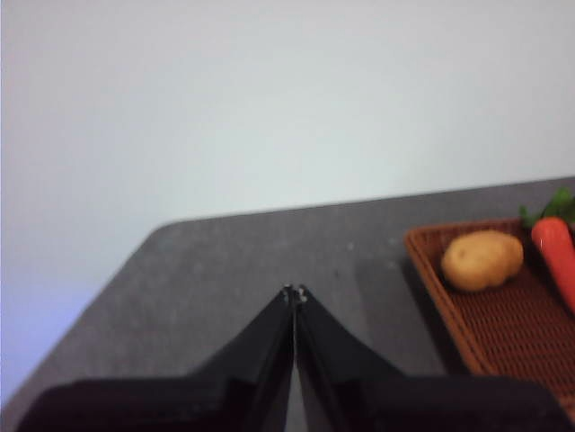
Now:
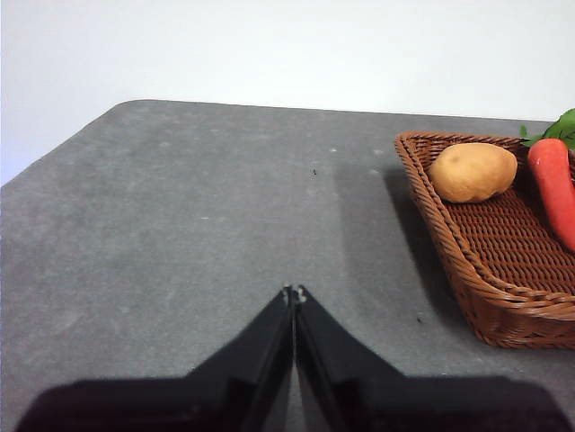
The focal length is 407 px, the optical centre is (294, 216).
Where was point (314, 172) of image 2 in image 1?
[336, 274]
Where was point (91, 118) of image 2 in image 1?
[131, 244]
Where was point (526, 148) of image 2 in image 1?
[529, 228]
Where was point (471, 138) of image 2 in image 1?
[474, 225]
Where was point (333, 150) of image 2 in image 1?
[351, 247]
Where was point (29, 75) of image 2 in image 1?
[75, 217]
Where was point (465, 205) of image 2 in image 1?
[483, 294]
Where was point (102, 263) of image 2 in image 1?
hidden
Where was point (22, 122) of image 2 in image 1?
[70, 258]
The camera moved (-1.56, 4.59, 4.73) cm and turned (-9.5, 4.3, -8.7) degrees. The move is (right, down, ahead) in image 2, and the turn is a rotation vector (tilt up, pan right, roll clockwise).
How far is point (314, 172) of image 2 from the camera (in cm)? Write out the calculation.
Same point in image 1: (336, 274)
Lens distortion: small
Without the rotation = (336, 274) rotated by (9.5, -4.3, 8.7) degrees = (301, 210)
Disparity in y = 210 - 172 = 38 px
Pixels from centre = 210 - 216 = -6 px
Depth = (focal length * move down - pixels from centre * move ahead) / disparity = (407 * 4.59 - (-6) * 4.73) / 38 = (1868.13 - (-28.38)) / 38 = 1896.51 / 38 = 49.9 cm
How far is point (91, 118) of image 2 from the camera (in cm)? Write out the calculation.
Same point in image 1: (131, 244)
Lens distortion: small
Without the rotation = (131, 244) rotated by (9.5, -4.3, 8.7) degrees = (96, 148)
Disparity in y = 148 - 118 = 30 px
Pixels from centre = 148 - 216 = -68 px
Depth = (focal length * move down - pixels from centre * move ahead) / disparity = (407 * 4.59 - (-68) * 4.73) / 30 = (1868.13 - (-321.64)) / 30 = 2189.77 / 30 = 73.0 cm
